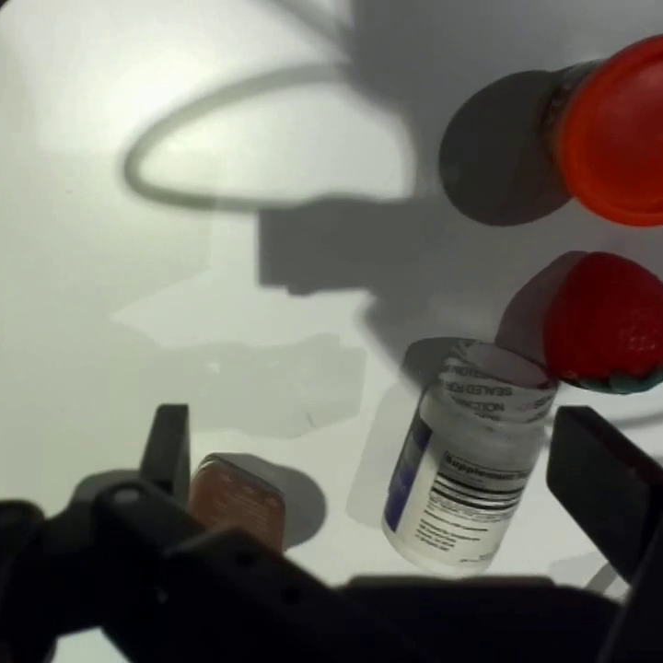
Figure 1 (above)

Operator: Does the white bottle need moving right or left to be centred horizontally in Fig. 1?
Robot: left
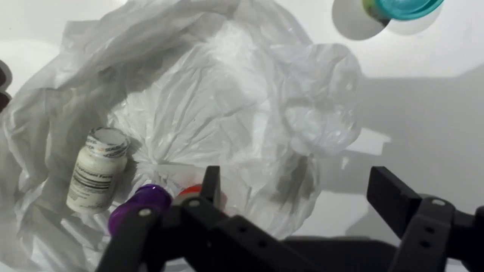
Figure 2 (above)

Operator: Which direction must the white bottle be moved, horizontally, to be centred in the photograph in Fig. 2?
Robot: right
